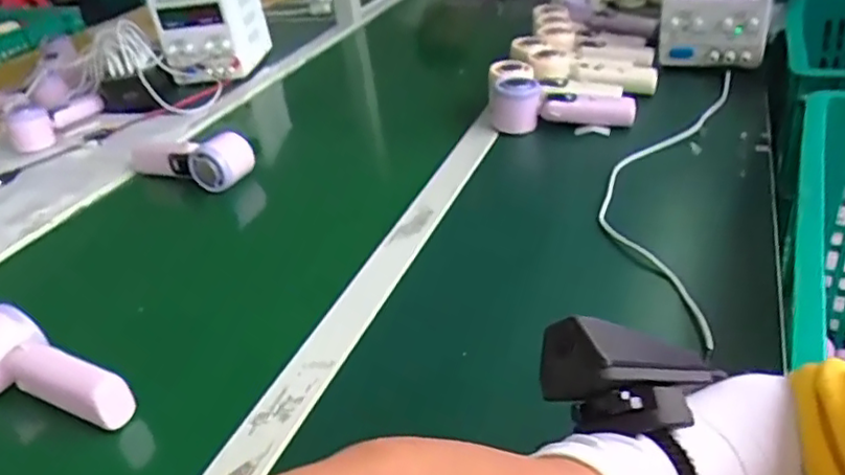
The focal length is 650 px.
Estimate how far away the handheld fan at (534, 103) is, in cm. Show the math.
Opposite edges: (490, 104), (636, 104)
Real size: about 18.0 cm
Size in the image = 636 - 490 = 146 px
Depth = focal length * real size / size in the image = 650 * 18.0 / 146 = 80.1 cm
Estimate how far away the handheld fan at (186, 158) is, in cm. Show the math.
Opposite edges: (133, 168), (254, 151)
Real size: about 15.1 cm
Size in the image = sqrt((254 - 133)^2 + (168 - 151)^2) = 122 px
Depth = focal length * real size / size in the image = 650 * 15.1 / 122 = 80.5 cm
